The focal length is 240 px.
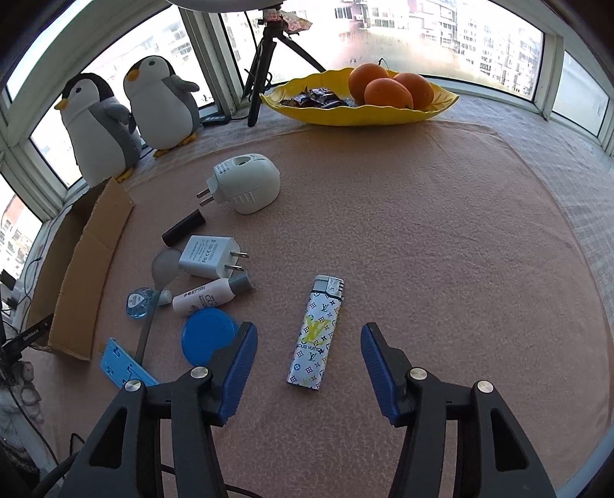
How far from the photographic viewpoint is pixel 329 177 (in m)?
0.24

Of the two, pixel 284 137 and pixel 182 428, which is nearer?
pixel 182 428

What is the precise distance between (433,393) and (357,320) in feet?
0.33

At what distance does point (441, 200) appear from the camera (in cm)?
20.7

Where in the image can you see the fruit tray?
(361,109)

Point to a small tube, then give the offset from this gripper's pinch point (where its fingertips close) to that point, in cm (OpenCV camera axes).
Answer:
(209, 297), offset (-7.9, -1.2, 4.5)

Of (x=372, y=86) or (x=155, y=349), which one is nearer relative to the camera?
(x=155, y=349)

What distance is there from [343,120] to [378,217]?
146mm

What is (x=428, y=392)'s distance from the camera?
6.5 centimetres

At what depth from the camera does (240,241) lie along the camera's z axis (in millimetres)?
219

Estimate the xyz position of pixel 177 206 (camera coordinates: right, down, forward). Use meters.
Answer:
(-0.169, -0.078, 0.267)

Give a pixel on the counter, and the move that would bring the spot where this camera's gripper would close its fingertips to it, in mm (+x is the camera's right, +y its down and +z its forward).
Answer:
(422, 230), offset (101, -69, 64)

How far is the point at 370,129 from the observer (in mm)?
288

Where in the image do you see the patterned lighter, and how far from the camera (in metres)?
[317, 331], 0.156 metres

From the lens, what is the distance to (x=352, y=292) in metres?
0.18

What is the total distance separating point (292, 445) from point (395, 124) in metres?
0.37

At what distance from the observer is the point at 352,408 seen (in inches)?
5.31

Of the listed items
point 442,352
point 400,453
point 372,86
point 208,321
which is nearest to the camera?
point 400,453

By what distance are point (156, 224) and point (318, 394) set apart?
0.899 feet

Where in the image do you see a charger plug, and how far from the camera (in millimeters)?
(211, 256), 187 millimeters

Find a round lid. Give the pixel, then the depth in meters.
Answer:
(207, 335), 0.162 meters

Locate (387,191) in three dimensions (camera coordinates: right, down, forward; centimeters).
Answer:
(8.0, -7.6, 22.2)

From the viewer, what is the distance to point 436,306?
0.16 m
